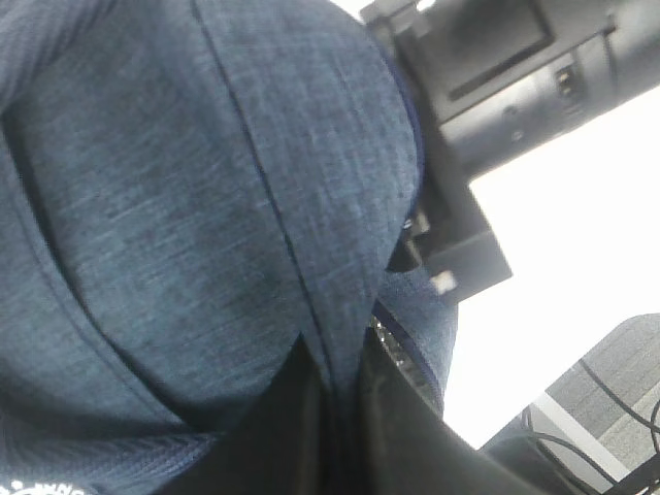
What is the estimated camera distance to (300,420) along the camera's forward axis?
0.079m

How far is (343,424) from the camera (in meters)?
0.093

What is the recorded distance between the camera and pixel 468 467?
67 mm

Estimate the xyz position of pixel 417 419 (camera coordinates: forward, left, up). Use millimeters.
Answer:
(80, -13, -29)

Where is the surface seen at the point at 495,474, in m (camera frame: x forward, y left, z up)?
(0.065, -0.021, -0.031)

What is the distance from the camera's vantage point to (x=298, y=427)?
77 mm

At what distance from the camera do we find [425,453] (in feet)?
0.231

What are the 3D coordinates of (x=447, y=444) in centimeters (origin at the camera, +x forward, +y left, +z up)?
(7.3, -1.6, -3.0)

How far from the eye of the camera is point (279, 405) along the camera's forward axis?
0.083m

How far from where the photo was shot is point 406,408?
0.083 m

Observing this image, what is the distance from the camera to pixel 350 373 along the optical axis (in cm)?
9.6

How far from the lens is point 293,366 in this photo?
0.318 ft
